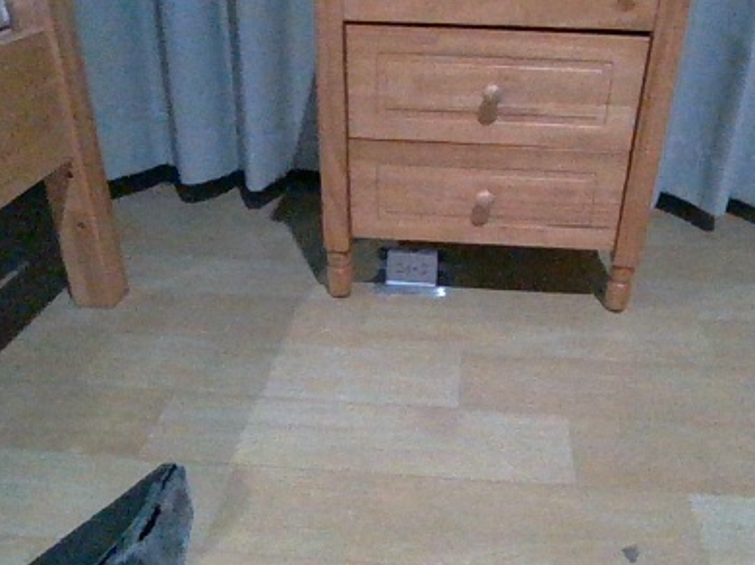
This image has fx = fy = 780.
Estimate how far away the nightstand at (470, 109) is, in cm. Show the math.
True span: about 44.5 cm
Edges: (317, 101), (667, 120)
Span in the image = sqrt((667 - 317)^2 + (120 - 101)^2) = 351 px
Depth = focal length * true span / span in the image = 780 * 44.5 / 351 = 98.9 cm
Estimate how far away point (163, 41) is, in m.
1.256
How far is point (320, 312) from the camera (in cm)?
115.4
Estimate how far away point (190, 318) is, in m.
1.135
